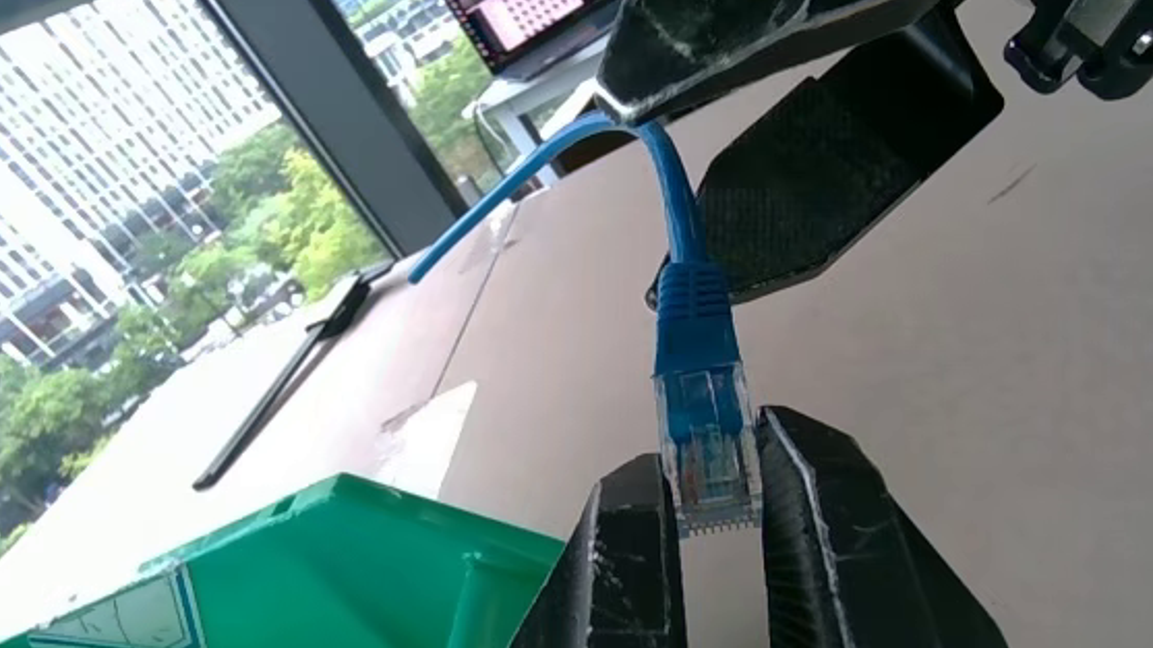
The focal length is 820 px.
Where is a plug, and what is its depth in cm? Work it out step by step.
Position in the image: (706, 435)
Edges: (658, 402), (746, 391)
Apparent size = sqrt((746 - 658)^2 + (402 - 391)^2) = 89 px
Physical size ≈ 1.1 cm
Depth = focal length * physical size / apparent size = 820 * 1.1 / 89 = 10.1 cm
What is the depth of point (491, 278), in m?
0.533
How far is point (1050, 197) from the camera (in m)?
0.280
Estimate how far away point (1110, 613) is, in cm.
16.4
